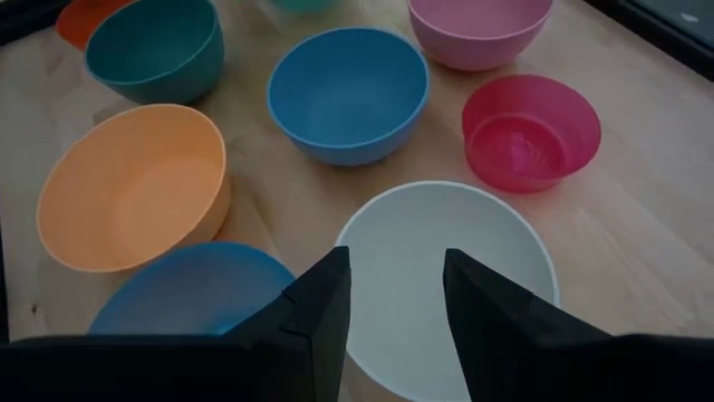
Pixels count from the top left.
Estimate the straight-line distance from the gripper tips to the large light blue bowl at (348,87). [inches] ~12.8 in.
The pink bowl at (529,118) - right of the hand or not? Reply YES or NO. YES.
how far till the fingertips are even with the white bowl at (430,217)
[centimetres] ~17.2 cm.
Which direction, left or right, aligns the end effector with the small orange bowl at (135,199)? Left.
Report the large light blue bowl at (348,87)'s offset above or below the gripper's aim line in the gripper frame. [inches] Up by 1.3 in.
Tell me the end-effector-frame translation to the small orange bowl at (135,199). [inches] Left by 9.8 in; down by 2.9 in; forward by 10.4 in.
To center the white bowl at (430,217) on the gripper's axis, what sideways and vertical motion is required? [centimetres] Right by 4.5 cm; down by 5.6 cm.
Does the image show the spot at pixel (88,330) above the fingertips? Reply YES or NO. NO.
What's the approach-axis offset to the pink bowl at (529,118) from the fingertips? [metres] ~0.287 m.
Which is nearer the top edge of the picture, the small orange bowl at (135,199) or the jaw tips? The small orange bowl at (135,199).
